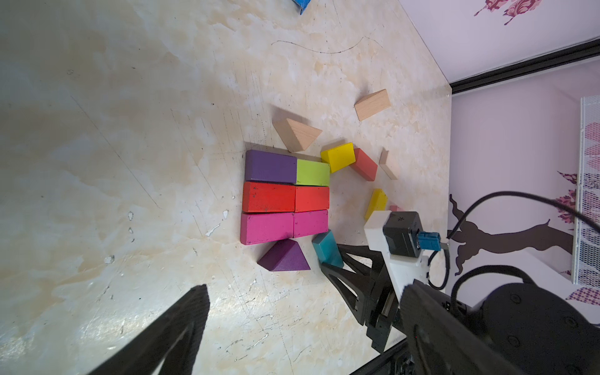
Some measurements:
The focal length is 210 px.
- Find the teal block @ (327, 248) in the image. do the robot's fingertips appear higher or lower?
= lower
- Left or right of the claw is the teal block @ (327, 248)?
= right
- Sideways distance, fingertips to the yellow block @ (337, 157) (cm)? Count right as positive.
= 5.3
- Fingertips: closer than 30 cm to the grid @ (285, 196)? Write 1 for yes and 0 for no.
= 1
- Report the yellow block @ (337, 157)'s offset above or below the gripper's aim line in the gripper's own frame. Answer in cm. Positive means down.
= 2.2
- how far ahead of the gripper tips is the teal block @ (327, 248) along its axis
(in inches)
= 6.1
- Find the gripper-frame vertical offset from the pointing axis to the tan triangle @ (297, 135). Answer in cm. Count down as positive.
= -2.3
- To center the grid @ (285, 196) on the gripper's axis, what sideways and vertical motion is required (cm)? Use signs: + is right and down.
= (-1.8, 3.8)
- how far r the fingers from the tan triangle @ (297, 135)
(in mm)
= 173
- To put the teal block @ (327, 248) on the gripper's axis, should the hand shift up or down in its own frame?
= down
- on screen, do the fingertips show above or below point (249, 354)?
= above
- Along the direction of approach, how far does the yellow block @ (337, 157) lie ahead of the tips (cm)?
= 22.5
